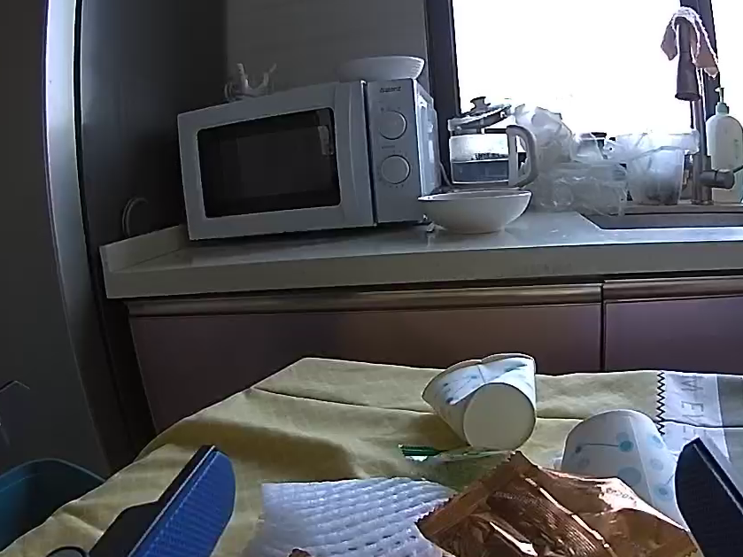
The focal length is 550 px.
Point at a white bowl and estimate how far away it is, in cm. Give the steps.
Position in the image: (460, 211)
Edge pixels: (421, 211), (523, 211)
Apparent span = 523 − 421 = 102 px
Physical span ≈ 16.1 cm
Depth = focal length × physical span ÷ apparent span = 550 × 16.1 ÷ 102 = 86.8 cm
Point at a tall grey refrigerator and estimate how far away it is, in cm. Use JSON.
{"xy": [42, 11], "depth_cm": 55.6}
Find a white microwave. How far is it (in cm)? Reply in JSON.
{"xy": [342, 155], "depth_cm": 85.0}
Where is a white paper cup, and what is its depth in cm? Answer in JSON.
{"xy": [484, 398], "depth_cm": 35.5}
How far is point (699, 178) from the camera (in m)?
1.100
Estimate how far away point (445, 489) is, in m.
0.299
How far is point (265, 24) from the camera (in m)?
1.161
